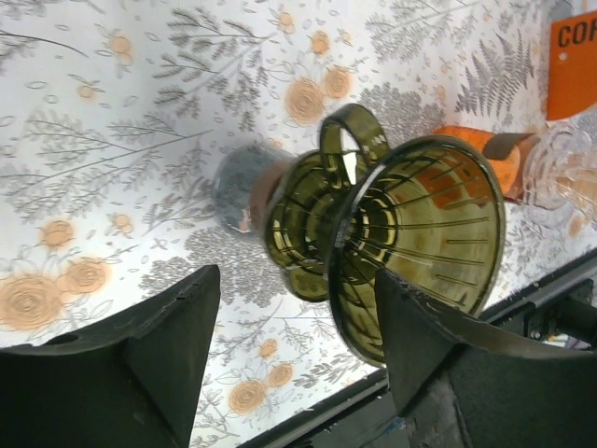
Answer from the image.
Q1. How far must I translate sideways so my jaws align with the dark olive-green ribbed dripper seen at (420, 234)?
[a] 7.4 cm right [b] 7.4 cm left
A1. [a] 7.4 cm right

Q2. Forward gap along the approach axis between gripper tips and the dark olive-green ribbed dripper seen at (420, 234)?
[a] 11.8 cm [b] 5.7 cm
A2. [b] 5.7 cm

